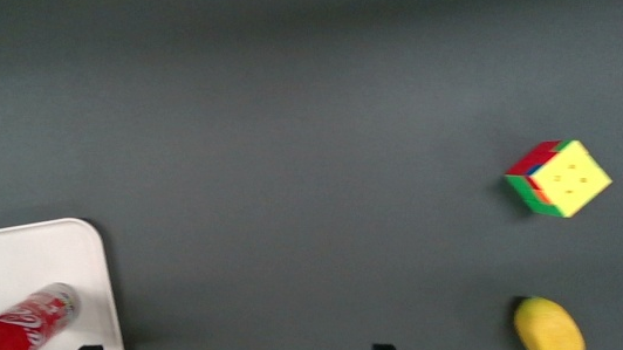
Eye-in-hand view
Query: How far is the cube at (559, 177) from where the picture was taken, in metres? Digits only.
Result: 0.442
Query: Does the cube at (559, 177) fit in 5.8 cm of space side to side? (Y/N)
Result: N
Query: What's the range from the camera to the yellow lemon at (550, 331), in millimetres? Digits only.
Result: 464
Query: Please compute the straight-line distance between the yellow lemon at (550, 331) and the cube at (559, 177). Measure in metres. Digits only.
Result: 0.161
